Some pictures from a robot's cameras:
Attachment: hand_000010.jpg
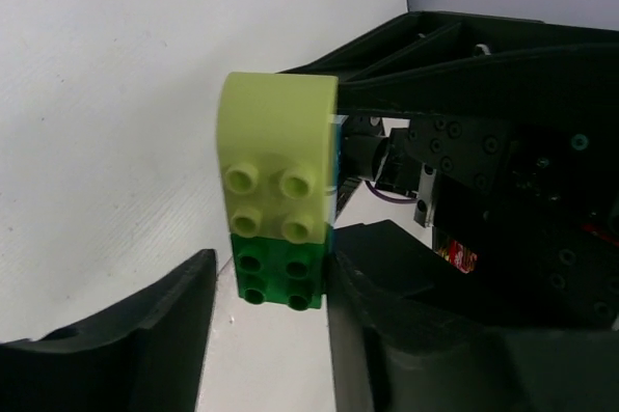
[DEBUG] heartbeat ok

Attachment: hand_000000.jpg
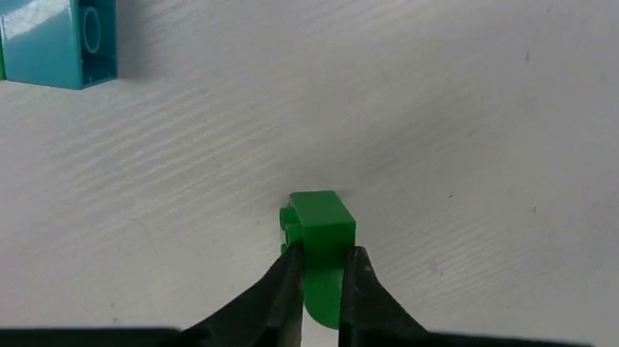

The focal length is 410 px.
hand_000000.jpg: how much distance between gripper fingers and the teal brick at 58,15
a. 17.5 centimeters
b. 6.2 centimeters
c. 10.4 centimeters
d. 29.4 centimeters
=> c
